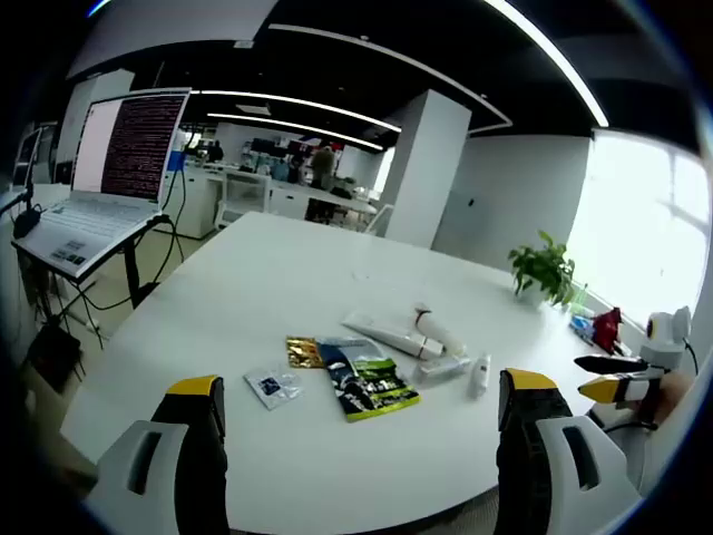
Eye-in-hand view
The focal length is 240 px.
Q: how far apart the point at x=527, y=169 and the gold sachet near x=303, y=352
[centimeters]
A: My estimate is 333.5 centimeters.
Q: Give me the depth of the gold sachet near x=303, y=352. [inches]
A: 13.1 inches or so.
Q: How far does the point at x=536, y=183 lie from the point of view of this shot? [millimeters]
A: The point at x=536, y=183 sits about 2209 millimeters away.
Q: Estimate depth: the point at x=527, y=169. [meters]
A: Close to 2.337 meters.
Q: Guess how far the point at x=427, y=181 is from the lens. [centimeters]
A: It's about 285.7 centimeters away.
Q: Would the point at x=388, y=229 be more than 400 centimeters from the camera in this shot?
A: no
